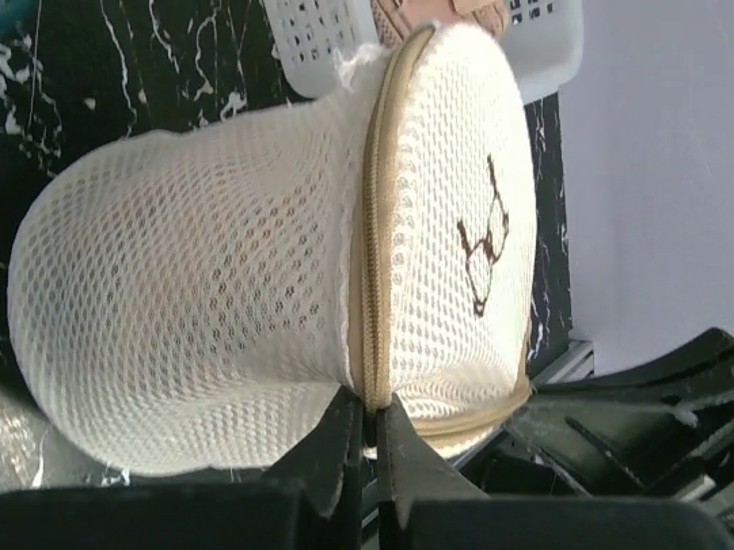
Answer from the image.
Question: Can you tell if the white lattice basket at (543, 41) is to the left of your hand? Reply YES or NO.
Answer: NO

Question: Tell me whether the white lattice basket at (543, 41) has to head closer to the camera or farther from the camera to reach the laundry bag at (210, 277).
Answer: closer

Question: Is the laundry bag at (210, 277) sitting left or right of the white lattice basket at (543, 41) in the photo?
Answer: left

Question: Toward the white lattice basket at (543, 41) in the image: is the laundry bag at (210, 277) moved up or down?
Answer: up

